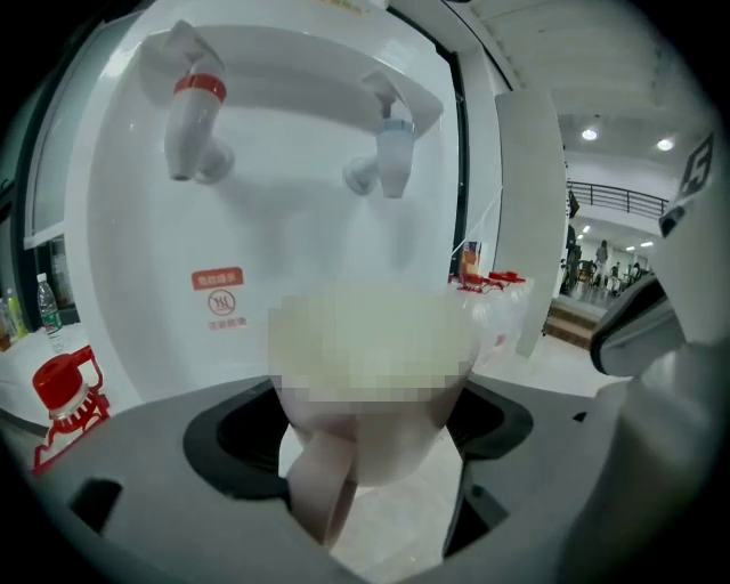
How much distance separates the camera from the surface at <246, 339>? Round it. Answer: The depth is 10 cm.
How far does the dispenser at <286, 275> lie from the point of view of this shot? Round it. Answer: It's 11 cm away.
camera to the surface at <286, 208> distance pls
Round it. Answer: The surface at <286, 208> sits about 10 cm away.
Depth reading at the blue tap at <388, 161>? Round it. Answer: Somewhere near 8 cm.
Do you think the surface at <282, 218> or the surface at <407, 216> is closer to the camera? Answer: The surface at <282, 218>, by the look of it.
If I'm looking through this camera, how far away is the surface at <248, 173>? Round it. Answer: 8 cm.
